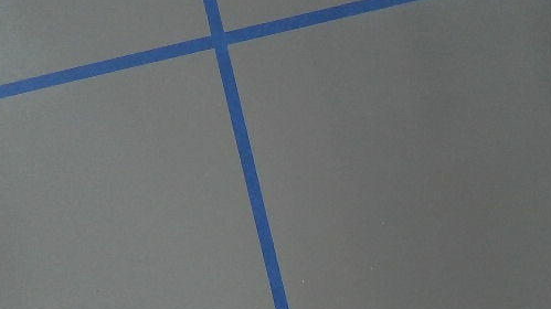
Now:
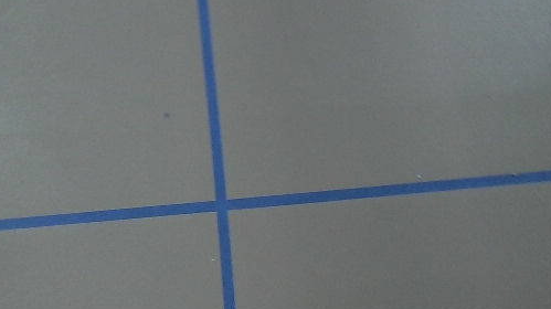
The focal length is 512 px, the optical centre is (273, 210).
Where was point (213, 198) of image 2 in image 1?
[208, 32]
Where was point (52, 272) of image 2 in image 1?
[39, 144]
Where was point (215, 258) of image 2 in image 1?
[222, 103]
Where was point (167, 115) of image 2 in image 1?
out of view
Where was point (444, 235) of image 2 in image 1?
[480, 39]
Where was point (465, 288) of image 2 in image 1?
[508, 97]
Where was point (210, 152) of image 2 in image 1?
out of view
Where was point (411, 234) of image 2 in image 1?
[442, 43]
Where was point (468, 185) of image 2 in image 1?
out of view
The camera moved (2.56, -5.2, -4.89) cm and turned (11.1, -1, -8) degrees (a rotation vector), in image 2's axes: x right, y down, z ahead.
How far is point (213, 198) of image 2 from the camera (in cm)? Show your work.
Same point in image 1: (208, 32)
Lens distortion: small
Without the rotation = (208, 32) rotated by (-11.1, 1, 8) degrees = (237, 131)
Shift in y = 131 - 198 = -67 px
Pixels from centre = 131 - 210 = -79 px
Depth = (focal length · move down - pixels from centre · move ahead) / shift = (512 · (-5.2) - (-79) · (-4.89)) / (-67) = (-2662.4 - 386.31) / (-67) = -3048.71 / (-67) = 45.5 cm
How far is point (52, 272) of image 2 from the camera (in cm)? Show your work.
Same point in image 1: (39, 144)
Lens distortion: small
Without the rotation = (39, 144) rotated by (-11.1, 1, 8) degrees = (57, 213)
Shift in y = 213 - 272 = -59 px
Pixels from centre = 213 - 210 = 3 px
Depth = (focal length · move down - pixels from centre · move ahead) / shift = (512 · (-5.2) - 3 · (-4.89)) / (-59) = (-2662.4 - (-14.67)) / (-59) = -2647.73 / (-59) = 44.9 cm
